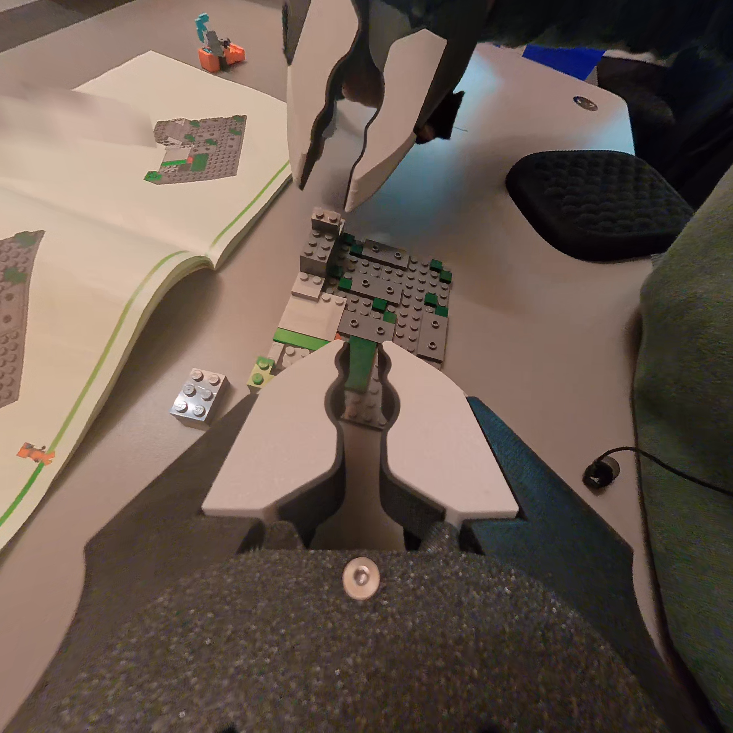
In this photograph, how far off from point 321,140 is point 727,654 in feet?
1.048

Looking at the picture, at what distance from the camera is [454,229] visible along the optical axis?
0.810 feet

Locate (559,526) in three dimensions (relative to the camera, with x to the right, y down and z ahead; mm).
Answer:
(38, 32, 61)

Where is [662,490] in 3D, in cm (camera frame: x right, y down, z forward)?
(15.7, 6.6, 16.4)

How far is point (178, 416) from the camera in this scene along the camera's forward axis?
0.141m

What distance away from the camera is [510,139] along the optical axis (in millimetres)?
330

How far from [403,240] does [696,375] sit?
18.9cm

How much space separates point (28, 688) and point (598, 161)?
49.6 centimetres

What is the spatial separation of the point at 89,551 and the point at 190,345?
0.095 meters

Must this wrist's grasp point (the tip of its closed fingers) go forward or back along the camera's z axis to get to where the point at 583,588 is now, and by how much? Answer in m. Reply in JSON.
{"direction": "back", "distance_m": 0.092}

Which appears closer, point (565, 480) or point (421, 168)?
point (565, 480)

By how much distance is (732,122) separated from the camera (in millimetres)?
525

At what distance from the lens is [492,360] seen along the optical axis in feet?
0.643

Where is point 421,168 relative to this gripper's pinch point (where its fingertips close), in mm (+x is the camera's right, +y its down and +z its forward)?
(51, -168, 132)

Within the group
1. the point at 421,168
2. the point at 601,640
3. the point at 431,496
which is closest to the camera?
the point at 601,640

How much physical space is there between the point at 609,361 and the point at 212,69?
418mm

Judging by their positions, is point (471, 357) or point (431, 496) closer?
point (431, 496)

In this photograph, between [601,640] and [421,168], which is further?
[421,168]

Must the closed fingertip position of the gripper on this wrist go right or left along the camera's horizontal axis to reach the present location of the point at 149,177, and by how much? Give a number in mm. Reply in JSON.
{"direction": "left", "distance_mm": 146}

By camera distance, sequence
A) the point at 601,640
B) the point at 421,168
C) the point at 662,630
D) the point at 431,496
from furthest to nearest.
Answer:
1. the point at 421,168
2. the point at 662,630
3. the point at 431,496
4. the point at 601,640

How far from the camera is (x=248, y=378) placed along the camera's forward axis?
0.533ft

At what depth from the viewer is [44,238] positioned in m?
0.147

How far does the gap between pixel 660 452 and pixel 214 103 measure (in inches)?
16.13

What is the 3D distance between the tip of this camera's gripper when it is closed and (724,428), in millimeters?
177

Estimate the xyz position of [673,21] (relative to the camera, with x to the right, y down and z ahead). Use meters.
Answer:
(0.215, -0.241, 0.215)

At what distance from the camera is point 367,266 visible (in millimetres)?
208

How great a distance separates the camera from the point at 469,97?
1.173ft
